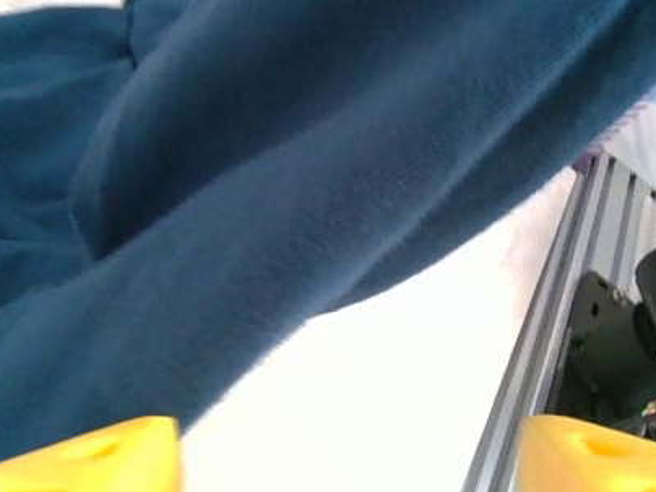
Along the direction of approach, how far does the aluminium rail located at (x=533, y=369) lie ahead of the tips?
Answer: Approx. 29 cm
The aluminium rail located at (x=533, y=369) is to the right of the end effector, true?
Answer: Yes
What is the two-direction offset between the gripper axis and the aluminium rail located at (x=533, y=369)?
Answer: 13 cm to the right, 23 cm down
